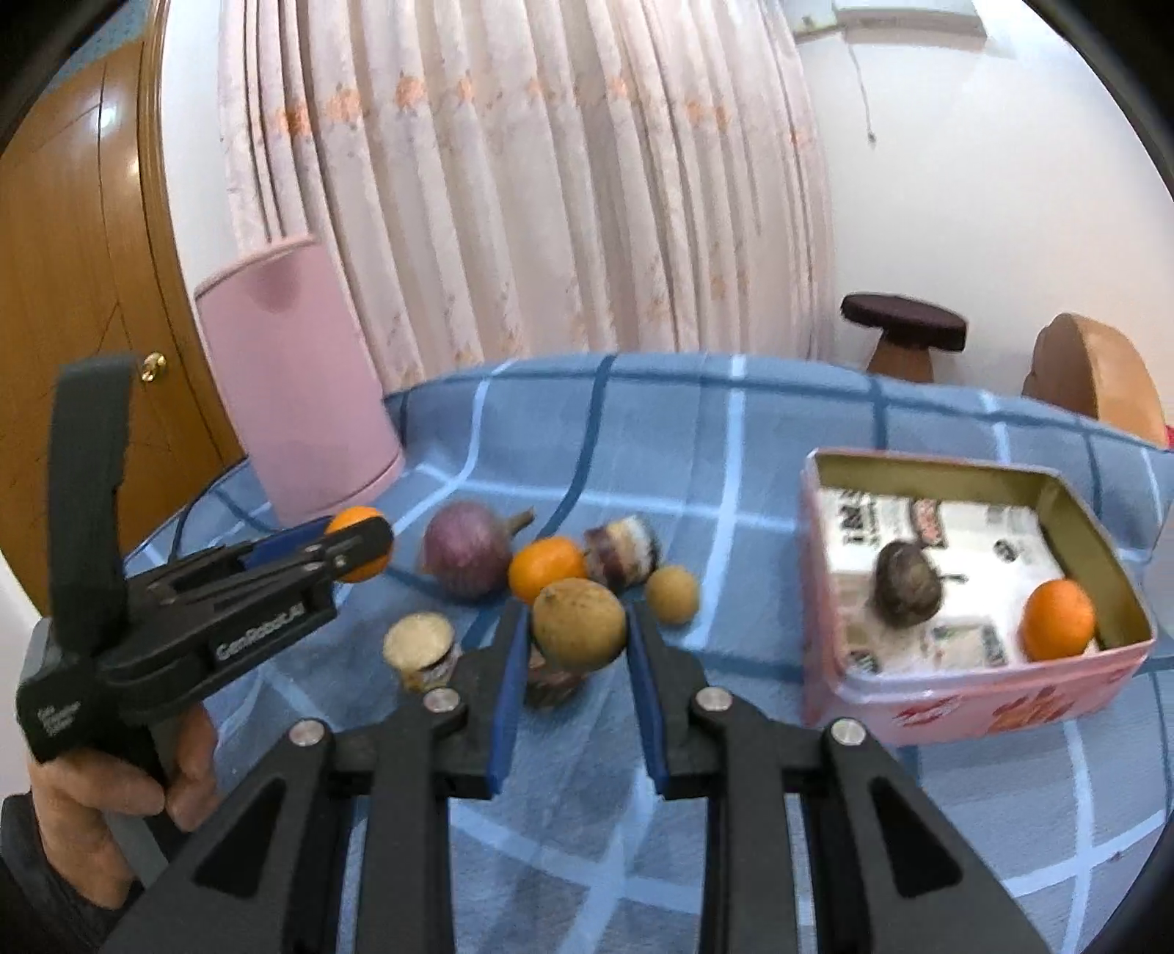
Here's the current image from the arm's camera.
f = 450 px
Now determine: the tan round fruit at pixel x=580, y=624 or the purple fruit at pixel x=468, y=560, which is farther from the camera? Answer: The purple fruit.
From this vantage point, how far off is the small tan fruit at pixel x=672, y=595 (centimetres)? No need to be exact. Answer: Approx. 20 cm.
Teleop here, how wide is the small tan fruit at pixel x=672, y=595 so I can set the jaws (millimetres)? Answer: Approx. 26 mm.
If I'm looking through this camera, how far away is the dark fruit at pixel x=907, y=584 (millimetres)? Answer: Approx. 160 mm.
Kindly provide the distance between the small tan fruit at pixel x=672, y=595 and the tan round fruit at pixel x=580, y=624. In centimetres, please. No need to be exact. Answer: Approx. 10 cm.
